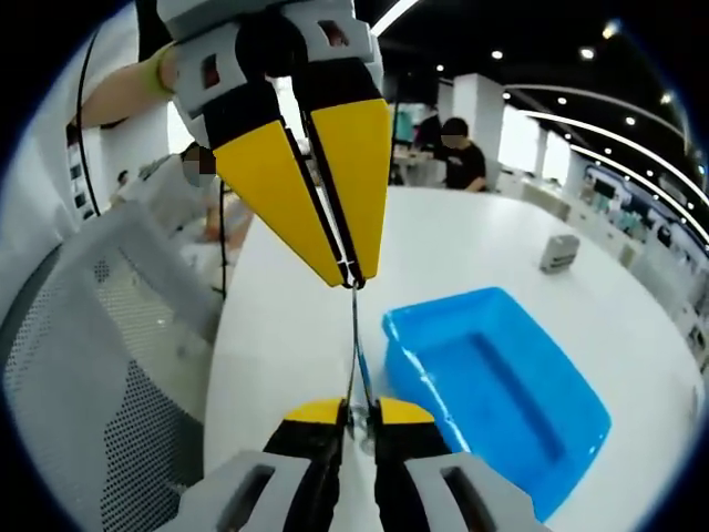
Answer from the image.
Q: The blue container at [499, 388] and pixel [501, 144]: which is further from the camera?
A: pixel [501, 144]
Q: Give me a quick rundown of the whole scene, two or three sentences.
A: Two yellow-tipped grippers, one at the top and one at the bottom, meet over a white table with a thin shiny object between them. A blue tray sits to the right and a pale perforated basket is on the left. Behind them is a bright open room with people and a dark ceiling with lights.
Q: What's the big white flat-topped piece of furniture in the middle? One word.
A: Table
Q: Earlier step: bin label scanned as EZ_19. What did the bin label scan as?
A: EZ_19
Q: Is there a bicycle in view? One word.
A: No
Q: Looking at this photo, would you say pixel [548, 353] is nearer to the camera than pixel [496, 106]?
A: yes
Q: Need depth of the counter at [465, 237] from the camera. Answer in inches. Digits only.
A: 16.4
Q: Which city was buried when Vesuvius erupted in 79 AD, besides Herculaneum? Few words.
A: Pompeii
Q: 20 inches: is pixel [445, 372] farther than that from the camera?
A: no
